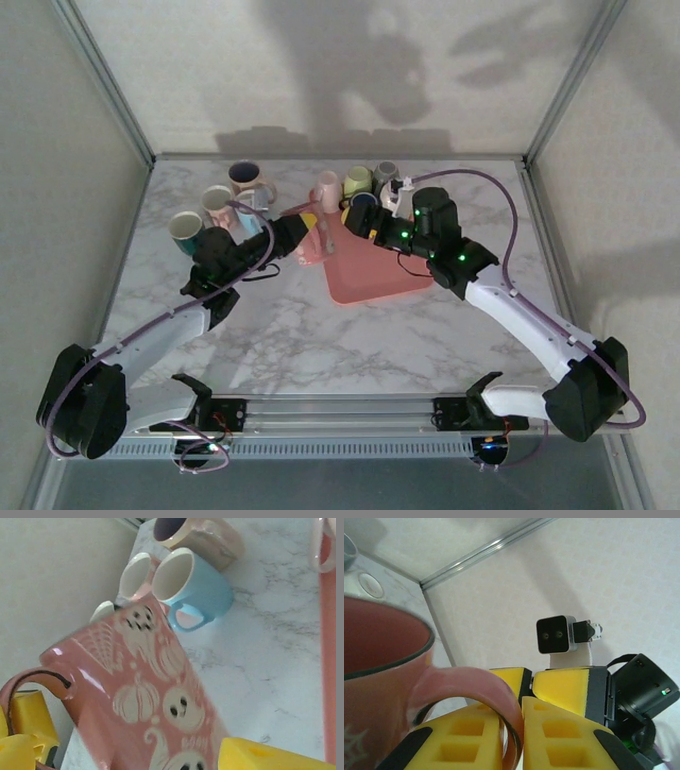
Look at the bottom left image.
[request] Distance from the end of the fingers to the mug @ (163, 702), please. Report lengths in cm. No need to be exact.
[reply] 6 cm.
